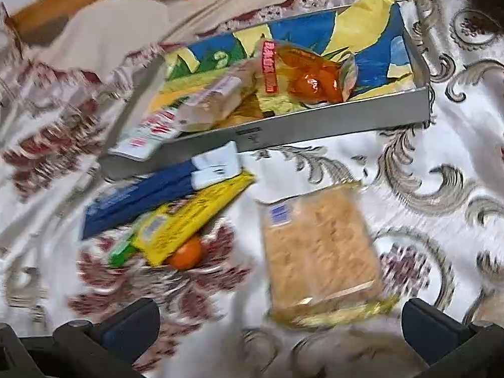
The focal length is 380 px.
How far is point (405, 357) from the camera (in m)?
0.182
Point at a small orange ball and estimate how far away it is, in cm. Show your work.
Location: (188, 255)
Edges: (174, 267), (201, 243)
Size in the image = sqrt((201 - 174)**2 + (267 - 243)**2) = 36 px
Real size ~ 2.9 cm
Distance from the camera = focal length * real size / size in the image = 380 * 2.9 / 36 = 30.6 cm
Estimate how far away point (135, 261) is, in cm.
30.7
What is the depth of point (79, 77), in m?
0.517
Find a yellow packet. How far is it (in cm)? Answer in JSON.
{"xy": [171, 224], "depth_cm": 28.5}
